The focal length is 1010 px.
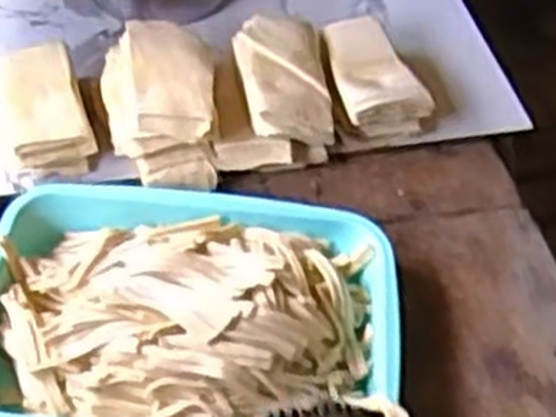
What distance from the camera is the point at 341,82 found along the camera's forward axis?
0.88 metres

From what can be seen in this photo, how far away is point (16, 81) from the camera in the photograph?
2.906ft

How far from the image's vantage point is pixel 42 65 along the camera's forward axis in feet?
2.90

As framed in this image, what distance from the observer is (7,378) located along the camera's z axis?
2.472 feet

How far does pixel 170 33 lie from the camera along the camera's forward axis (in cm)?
89.3

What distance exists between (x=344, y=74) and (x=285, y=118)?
0.08m

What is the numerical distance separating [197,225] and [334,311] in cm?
12.5

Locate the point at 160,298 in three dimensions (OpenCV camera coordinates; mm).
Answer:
(-86, 64, 729)

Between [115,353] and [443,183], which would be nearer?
[115,353]

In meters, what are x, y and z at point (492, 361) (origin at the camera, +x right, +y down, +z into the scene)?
(0.157, 0.112, 0.795)

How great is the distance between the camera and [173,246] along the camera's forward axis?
2.525ft

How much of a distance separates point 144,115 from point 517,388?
350 millimetres

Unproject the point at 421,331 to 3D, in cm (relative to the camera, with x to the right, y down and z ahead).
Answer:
(10.8, 9.3, 80.9)

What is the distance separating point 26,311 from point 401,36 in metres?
0.49

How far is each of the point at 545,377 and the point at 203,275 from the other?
10.47 inches

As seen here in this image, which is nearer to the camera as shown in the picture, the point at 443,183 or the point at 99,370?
the point at 99,370

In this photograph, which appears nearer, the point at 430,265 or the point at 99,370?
the point at 99,370

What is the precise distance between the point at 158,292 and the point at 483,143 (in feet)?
1.18

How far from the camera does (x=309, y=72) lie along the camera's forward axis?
2.923ft

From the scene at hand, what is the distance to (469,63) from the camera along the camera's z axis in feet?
3.23

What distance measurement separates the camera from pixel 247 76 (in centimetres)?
85.6
